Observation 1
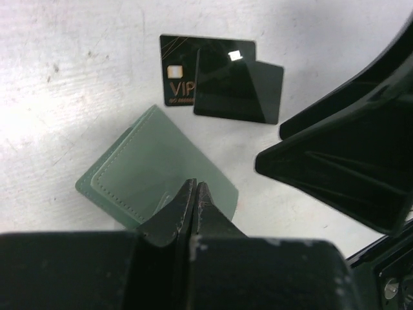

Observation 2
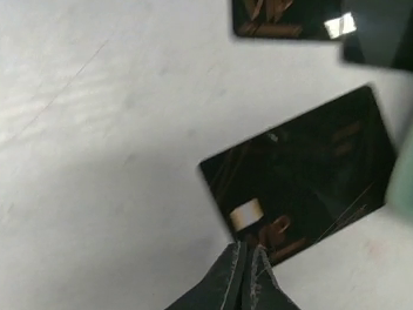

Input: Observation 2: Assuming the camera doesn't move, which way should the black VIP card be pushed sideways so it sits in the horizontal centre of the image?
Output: left
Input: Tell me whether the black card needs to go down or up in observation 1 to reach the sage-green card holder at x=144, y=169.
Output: down
